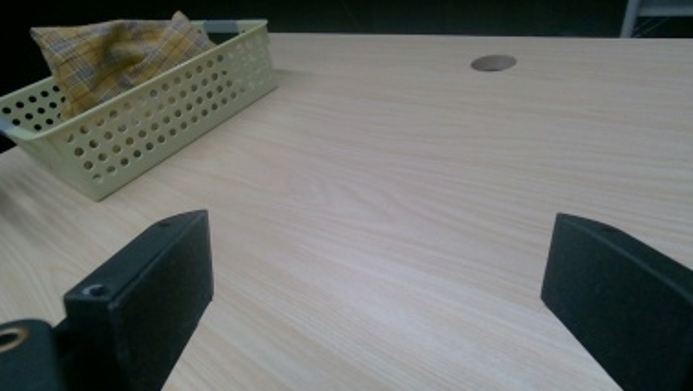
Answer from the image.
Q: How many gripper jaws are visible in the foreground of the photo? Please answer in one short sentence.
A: There are two gripper jaws visible in the foreground.
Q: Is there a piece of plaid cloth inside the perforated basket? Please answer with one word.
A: Yes
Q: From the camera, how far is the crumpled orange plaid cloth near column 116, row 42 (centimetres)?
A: 42.9
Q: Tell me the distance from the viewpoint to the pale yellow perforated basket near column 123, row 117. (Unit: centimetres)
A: 39.0
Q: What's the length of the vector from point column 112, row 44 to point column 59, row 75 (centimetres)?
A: 7.0
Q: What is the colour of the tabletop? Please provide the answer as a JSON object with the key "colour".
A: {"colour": "beige"}
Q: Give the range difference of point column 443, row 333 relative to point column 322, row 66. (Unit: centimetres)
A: -36.4
